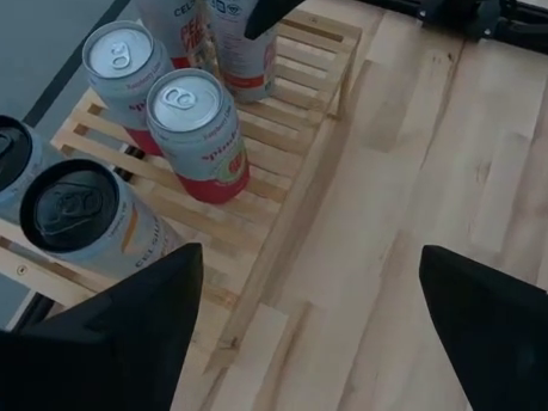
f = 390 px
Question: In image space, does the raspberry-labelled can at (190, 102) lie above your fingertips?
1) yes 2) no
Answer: 1

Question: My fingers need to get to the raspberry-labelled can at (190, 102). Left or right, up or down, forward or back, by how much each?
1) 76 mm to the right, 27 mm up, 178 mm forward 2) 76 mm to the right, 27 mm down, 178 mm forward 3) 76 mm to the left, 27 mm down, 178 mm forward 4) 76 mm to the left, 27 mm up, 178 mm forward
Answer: 4

